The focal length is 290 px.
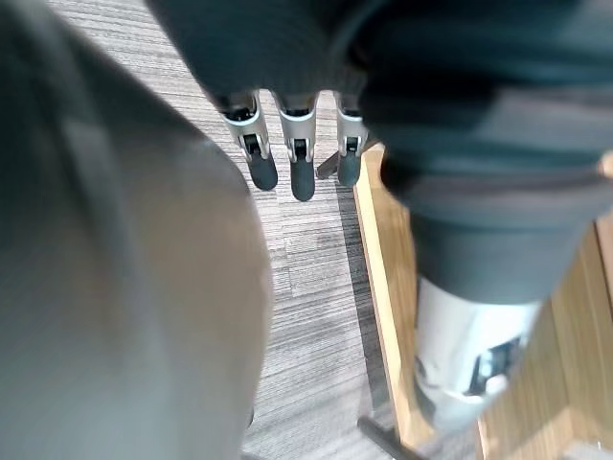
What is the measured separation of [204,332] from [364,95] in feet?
0.289

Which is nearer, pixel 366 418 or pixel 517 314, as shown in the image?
pixel 517 314

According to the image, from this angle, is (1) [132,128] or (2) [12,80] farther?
(1) [132,128]

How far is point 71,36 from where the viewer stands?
0.088m

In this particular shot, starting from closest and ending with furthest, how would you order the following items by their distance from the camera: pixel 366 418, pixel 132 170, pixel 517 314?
pixel 517 314 < pixel 132 170 < pixel 366 418

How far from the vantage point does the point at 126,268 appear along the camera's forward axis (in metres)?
0.079

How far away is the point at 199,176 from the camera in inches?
4.66

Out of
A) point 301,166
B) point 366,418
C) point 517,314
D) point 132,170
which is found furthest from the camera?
point 366,418

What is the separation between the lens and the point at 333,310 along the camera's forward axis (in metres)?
0.551

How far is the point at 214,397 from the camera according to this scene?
0.318 ft

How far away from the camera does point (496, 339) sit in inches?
2.40

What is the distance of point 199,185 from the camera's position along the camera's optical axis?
11.6 cm

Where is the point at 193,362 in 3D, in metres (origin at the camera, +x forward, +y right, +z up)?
(0.091, -0.039, -0.040)

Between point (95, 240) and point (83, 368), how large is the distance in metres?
0.030

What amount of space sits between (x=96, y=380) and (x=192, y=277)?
4.0 cm

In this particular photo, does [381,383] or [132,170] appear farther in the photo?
[381,383]

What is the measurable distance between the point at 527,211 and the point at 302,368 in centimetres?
52.3

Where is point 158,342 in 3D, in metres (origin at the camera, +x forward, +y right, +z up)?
(0.081, -0.045, -0.030)

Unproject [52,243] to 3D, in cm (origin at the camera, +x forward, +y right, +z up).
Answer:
(6.4, -5.9, -0.2)

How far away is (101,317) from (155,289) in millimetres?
17

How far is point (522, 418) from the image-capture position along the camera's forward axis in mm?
356

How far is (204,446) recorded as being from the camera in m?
0.092
